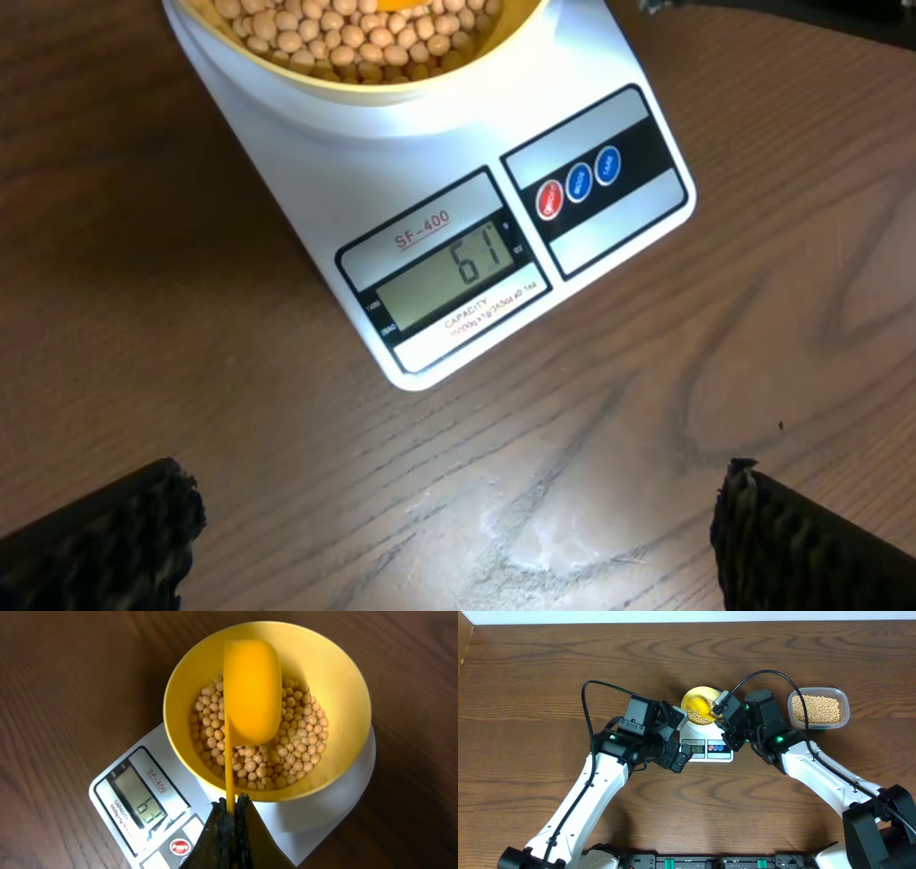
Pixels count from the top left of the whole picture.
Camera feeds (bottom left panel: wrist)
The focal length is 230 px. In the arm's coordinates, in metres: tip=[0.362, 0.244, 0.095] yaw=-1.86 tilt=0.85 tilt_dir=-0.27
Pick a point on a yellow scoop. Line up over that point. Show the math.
Yellow scoop: pixel (250, 690)
Spot straight below the gripper: (229, 833)
Error right in the image ~ 0.012 m
Error up in the image ~ 0.064 m
Image right, in the arm's axes = (cos(yaw), sin(yaw)) = (cos(-1.86), sin(-1.86)) = (-0.285, -0.958)
Image up, in the arm's axes = (-sin(yaw), cos(yaw)) = (0.958, -0.285)
Move = error right * image right + error up * image up = 0.012 * (-0.285, -0.958) + 0.064 * (0.958, -0.285) = (0.058, -0.030) m
Goal = tip + move = (0.362, 0.244) + (0.058, -0.030) = (0.420, 0.214) m
Length of the move = sqrt(0.058**2 + (-0.030)**2) = 0.065 m
Lined up already (within 0.02 m)? 0.065 >= 0.02, so no
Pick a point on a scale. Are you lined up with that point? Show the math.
Scale: pixel (343, 789)
Spot straight below the gripper: (229, 833)
Error right in the image ~ 0.079 m
Error up in the image ~ 0.026 m
Image right, in the arm's axes = (cos(yaw), sin(yaw)) = (cos(-1.86), sin(-1.86)) = (-0.285, -0.958)
Image up, in the arm's axes = (-sin(yaw), cos(yaw)) = (0.958, -0.285)
Move = error right * image right + error up * image up = 0.079 * (-0.285, -0.958) + 0.026 * (0.958, -0.285) = (0.002, -0.083) m
Goal = tip + move = (0.362, 0.244) + (0.002, -0.083) = (0.364, 0.161) m
Length of the move = sqrt(0.002**2 + (-0.083)**2) = 0.083 m
Lined up (within 0.02 m)? 0.083 >= 0.02, so no
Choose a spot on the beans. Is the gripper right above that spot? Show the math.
Beans: pixel (301, 747)
Spot straight below the gripper: (229, 833)
Error right in the image ~ 0.048 m
Error up in the image ~ 0.051 m
Image right, in the arm's axes = (cos(yaw), sin(yaw)) = (cos(-1.86), sin(-1.86)) = (-0.285, -0.958)
Image up, in the arm's axes = (-sin(yaw), cos(yaw)) = (0.958, -0.285)
Move = error right * image right + error up * image up = 0.048 * (-0.285, -0.958) + 0.051 * (0.958, -0.285) = (0.035, -0.061) m
Goal = tip + move = (0.362, 0.244) + (0.035, -0.061) = (0.397, 0.183) m
Length of the move = sqrt(0.035**2 + (-0.061)**2) = 0.070 m
Lined up (within 0.02 m)? 0.070 >= 0.02, so no
